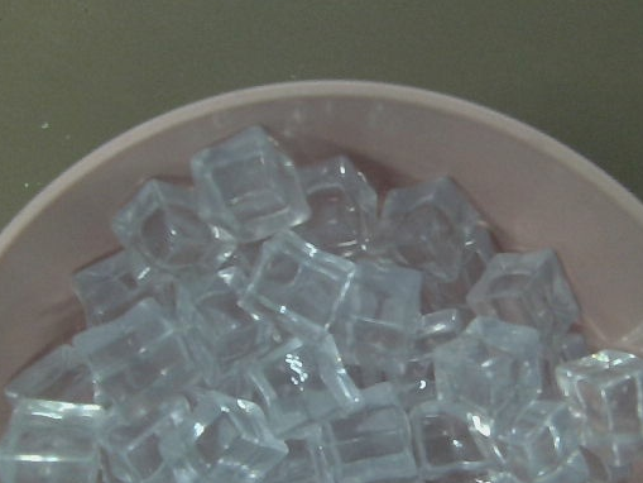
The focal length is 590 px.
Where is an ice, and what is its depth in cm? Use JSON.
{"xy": [246, 181], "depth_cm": 15.1}
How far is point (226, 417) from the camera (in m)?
0.162
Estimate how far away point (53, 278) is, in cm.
15.6
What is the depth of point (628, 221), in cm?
13.0
